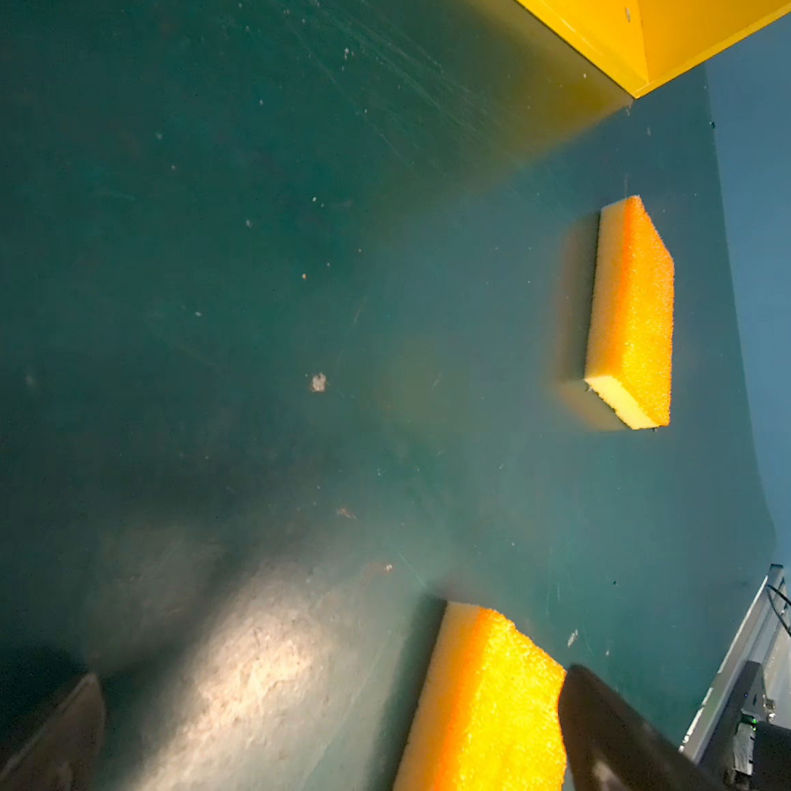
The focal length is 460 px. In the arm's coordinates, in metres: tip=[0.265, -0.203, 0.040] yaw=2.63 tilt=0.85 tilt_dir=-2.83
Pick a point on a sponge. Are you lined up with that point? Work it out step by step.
Sponge: at (631, 333)
Spot straight below the gripper: (247, 639)
Gap right in the picture ≈ 0.225 m
Gap up in the picture ≈ 0.112 m
Picture right, in the arm's axes = (cos(yaw), sin(yaw)) = (cos(2.63), sin(2.63)) = (-0.872, 0.490)
Picture up, in the arm's axes = (-sin(yaw), cos(yaw)) = (-0.490, -0.872)
Move = gap right * picture right + gap up * picture up = 0.225 * (-0.872, 0.490) + 0.112 * (-0.490, -0.872) = (-0.251, 0.013) m
Goal = tip + move = (0.265, -0.203) + (-0.251, 0.013) = (0.014, -0.190) m
Distance to move = sqrt((-0.251)^2 + 0.013^2) = 0.251 m
Lined up (within 0.02 m)? 0.251 >= 0.02, so no
